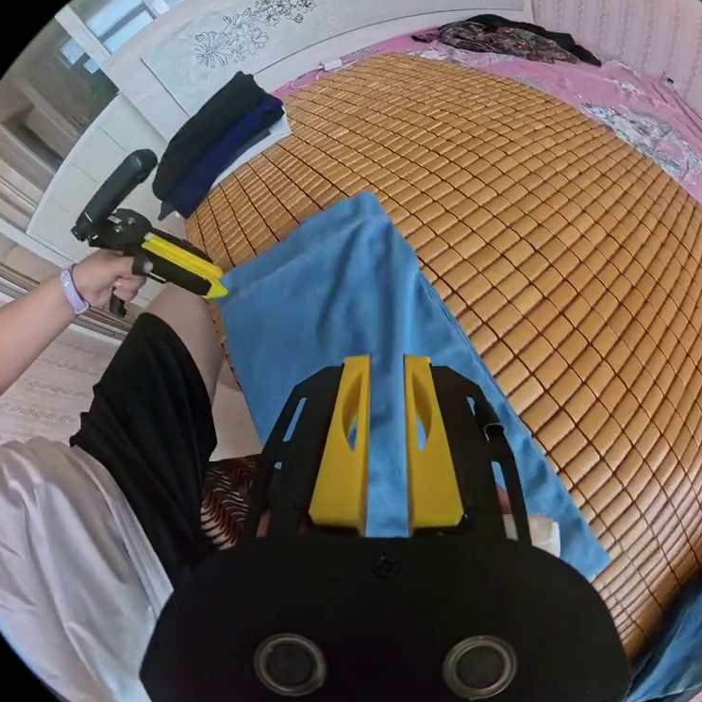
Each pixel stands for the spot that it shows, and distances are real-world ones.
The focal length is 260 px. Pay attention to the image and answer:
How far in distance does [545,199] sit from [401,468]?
416mm

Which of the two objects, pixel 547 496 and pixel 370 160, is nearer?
pixel 547 496

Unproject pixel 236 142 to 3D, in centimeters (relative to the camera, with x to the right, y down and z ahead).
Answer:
(-28.2, -47.9, 47.6)

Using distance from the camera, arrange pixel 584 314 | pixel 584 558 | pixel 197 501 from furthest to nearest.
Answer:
pixel 197 501, pixel 584 314, pixel 584 558

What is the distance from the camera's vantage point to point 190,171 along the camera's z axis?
19.26 inches

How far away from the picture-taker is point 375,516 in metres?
0.23

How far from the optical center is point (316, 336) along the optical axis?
1.023 feet

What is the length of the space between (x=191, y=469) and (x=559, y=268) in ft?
1.93

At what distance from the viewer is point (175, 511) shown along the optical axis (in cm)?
27.8

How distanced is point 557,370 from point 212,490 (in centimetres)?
56.0

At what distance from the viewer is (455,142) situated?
0.35 metres

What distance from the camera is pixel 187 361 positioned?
0.39 meters

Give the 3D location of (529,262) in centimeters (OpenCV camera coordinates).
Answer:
(21.9, -11.3, 26.9)

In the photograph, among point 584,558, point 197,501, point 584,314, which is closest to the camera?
point 584,558

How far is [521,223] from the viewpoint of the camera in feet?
0.93

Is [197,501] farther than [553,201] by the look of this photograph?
Yes

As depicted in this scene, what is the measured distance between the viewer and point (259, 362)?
32.8 centimetres

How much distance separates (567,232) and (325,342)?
1.177 feet

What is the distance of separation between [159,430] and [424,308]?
0.38m

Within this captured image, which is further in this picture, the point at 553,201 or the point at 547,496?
the point at 553,201

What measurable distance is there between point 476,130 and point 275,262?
1.421 feet

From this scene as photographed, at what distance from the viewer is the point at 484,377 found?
0.24 metres

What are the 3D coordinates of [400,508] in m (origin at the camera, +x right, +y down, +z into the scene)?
(0.046, 0.156, 0.232)
